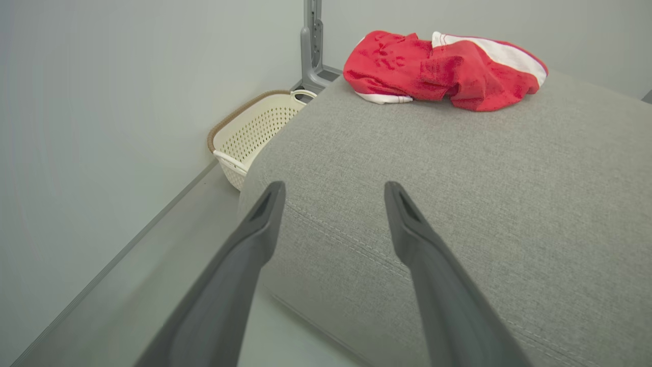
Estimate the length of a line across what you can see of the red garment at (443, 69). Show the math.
Real span ≈ 26.8 cm
Opposite edges: (346, 62), (544, 78)
Apparent span = √((544 - 346)² + (78 - 62)²) = 199 px
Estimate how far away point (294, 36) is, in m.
0.764
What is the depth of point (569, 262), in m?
0.193
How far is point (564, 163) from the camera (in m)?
0.250
